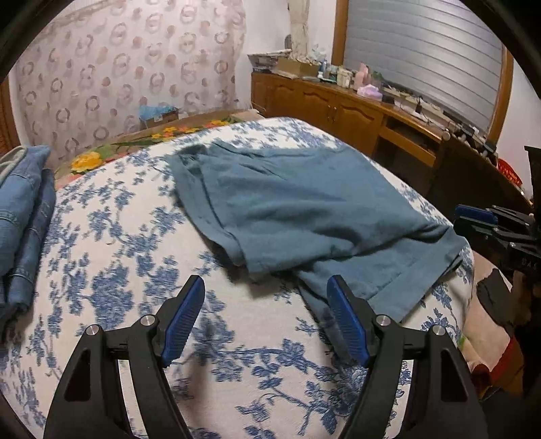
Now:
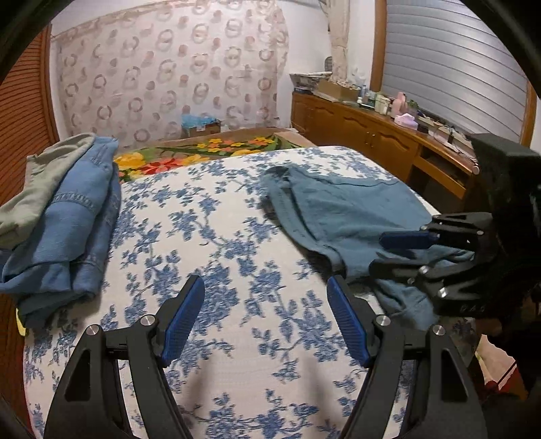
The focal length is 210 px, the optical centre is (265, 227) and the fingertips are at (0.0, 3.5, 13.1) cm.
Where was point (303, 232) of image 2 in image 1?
[209, 218]
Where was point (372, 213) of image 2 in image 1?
[304, 185]
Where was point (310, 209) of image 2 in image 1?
[220, 189]
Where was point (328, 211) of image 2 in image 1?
[240, 189]
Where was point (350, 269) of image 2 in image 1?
[252, 264]
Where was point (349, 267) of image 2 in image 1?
[249, 261]
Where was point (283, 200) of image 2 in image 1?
[191, 182]
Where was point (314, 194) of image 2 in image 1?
[226, 170]
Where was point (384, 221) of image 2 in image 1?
[320, 193]
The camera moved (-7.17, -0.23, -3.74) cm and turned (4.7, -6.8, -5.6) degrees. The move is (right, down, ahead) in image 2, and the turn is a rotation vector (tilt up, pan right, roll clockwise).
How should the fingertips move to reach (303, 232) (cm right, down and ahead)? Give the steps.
Match in image 1: (209, 218)
Lens distortion: small
Corrected for the turn = (209, 218) rotated by (-4.7, 6.8, 5.6) degrees = (235, 231)
Shift in x = 235 - 303 = -68 px
Pixels from centre = 235 - 265 = -30 px
Depth = (focal length * move right - pixels from centre * move ahead) / shift = (210 * (-7.17) - (-30) * (-3.74)) / (-68) = (-1505.7 - 112.2) / (-68) = -1617.9 / (-68) = 23.8 cm
Right of the camera = (x - centre x) * depth / focal length = (303 - 265) * 23.8 / 210 = 4.3 cm
Down from the camera = (y - centre y) * depth / focal length = (232 - 227) * 23.8 / 210 = 0.6 cm
Offset = (right, down, depth) - fingertips = (4.3, 0.6, 23.8) - (0.0, 3.5, 13.1) = (4.3, -2.9, 10.7) cm
Would the fingertips close on that exact spot? no
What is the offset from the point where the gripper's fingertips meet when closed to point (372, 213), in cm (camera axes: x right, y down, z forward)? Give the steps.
Match in image 1: (304, 185)
Lens distortion: too large to triangulate
Depth: about 26.8 cm
Right of the camera: about 15.1 cm
Down from the camera: about -2.0 cm
Offset = (right, down, depth) - fingertips = (15.1, -2.0, 26.8) - (0.0, 3.5, 13.1) = (15.1, -5.5, 13.7) cm
Would the fingertips close on that exact spot? no
